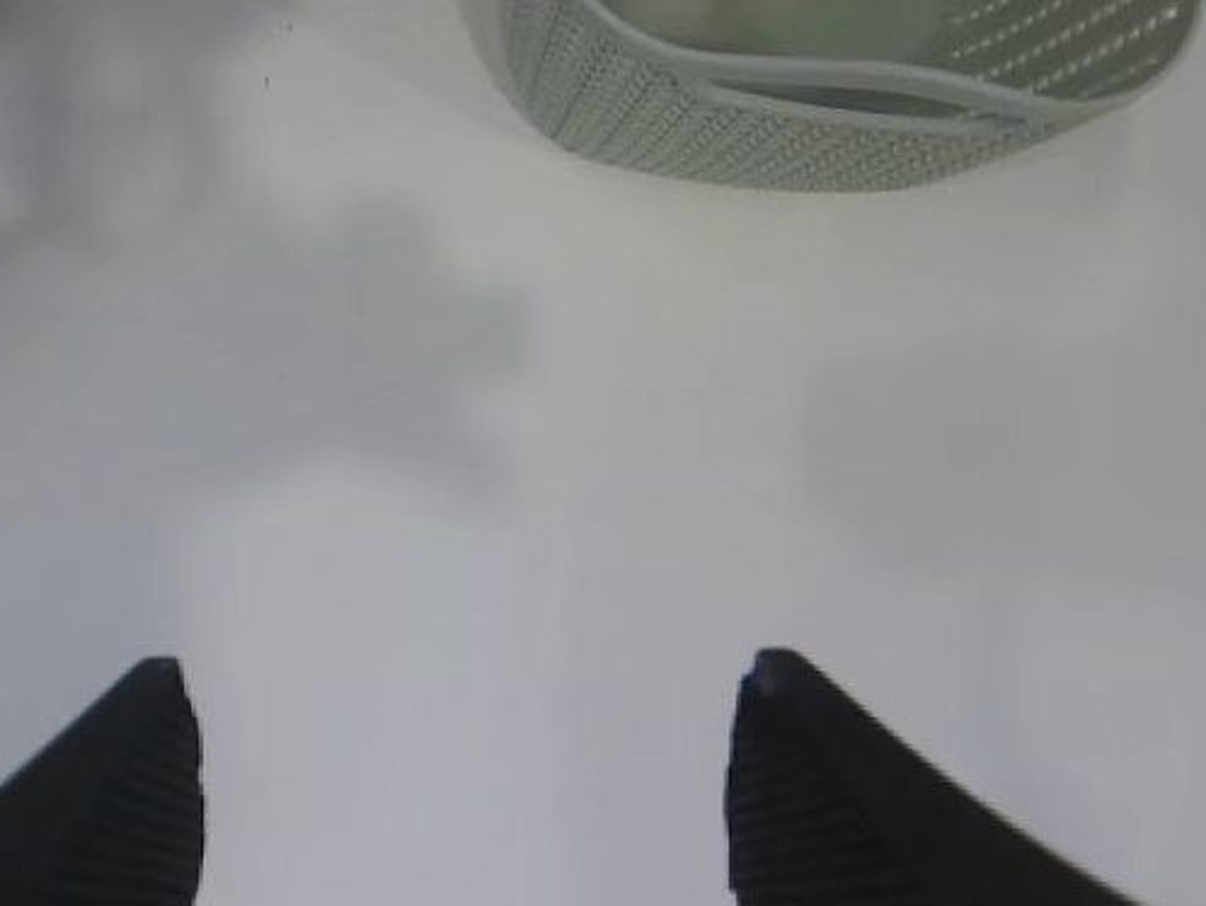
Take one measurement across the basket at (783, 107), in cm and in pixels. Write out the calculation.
Real size ≈ 16.7 cm
Edges: (480, 47), (1185, 47)
Apparent size = 1185 - 480 = 705 px
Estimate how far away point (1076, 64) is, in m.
0.28
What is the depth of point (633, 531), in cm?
31.3
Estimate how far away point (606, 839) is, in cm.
30.1
